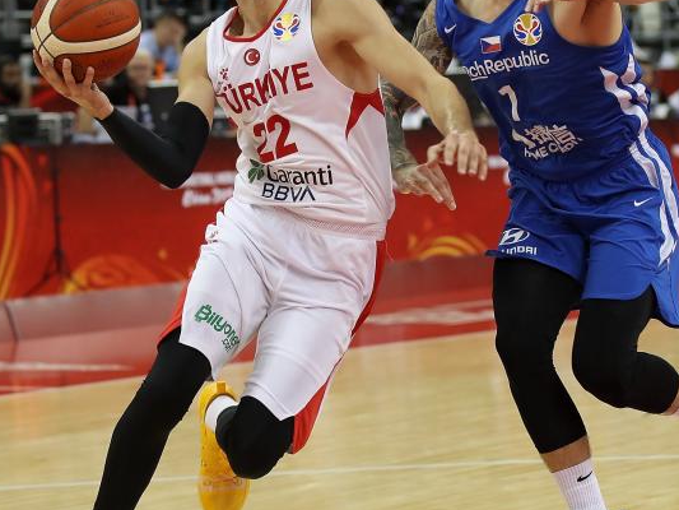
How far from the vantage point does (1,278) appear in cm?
1258

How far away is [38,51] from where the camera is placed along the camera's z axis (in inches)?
212

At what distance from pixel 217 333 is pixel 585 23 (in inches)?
58.2

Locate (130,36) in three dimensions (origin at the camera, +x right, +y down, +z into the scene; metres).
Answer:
(-0.63, -0.66, 5.55)

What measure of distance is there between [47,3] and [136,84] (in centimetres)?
834

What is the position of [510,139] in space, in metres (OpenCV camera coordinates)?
(0.55, -0.37, 5.88)

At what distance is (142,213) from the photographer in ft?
43.4

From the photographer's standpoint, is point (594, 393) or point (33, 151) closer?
point (594, 393)

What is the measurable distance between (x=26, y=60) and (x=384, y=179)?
10135 mm

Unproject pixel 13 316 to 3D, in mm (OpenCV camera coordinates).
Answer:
(-2248, 426, 12731)

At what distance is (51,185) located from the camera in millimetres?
12720

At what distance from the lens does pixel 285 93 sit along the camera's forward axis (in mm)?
5686

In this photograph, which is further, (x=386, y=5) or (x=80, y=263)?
(x=386, y=5)

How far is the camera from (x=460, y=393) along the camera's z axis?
33.0 feet

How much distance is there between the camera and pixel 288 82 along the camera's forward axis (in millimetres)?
5678

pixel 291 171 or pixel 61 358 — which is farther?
pixel 61 358

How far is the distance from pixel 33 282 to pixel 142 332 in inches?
34.5

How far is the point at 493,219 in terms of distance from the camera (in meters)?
15.3

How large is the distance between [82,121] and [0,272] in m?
1.62

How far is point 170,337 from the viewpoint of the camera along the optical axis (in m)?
5.53

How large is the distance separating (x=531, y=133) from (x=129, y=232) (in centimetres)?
768

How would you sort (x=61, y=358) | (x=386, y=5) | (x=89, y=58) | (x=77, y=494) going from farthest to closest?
1. (x=386, y=5)
2. (x=61, y=358)
3. (x=77, y=494)
4. (x=89, y=58)

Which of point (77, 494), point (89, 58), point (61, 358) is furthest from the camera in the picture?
point (61, 358)
